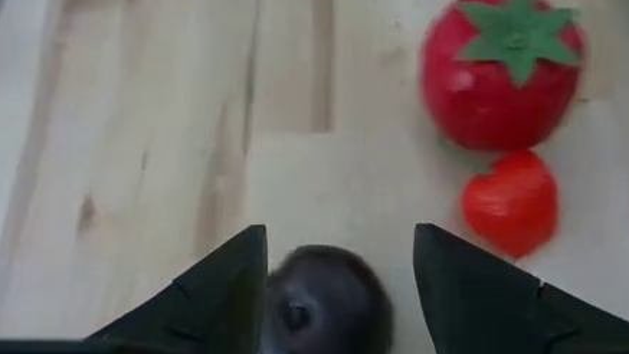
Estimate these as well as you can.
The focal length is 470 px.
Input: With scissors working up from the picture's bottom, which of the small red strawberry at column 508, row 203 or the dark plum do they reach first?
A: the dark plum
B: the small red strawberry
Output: A: the dark plum
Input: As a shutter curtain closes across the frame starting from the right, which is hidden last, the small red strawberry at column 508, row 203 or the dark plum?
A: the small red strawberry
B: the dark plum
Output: B: the dark plum
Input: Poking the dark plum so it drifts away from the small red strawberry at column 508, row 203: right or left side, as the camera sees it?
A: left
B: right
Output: B: right
